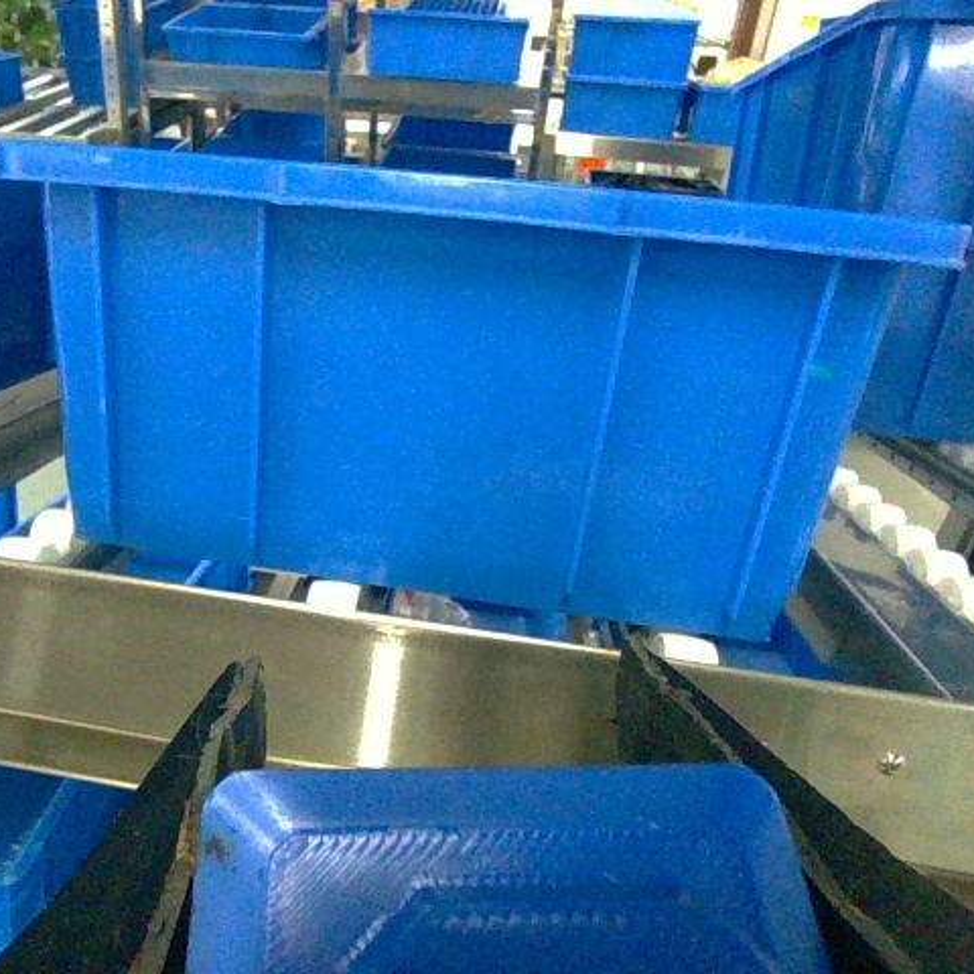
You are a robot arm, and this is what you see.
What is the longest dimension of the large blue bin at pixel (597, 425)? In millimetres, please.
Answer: approximately 303 millimetres
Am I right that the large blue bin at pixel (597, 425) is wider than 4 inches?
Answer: yes
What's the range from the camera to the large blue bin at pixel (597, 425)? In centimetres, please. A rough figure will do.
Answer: approximately 31 centimetres
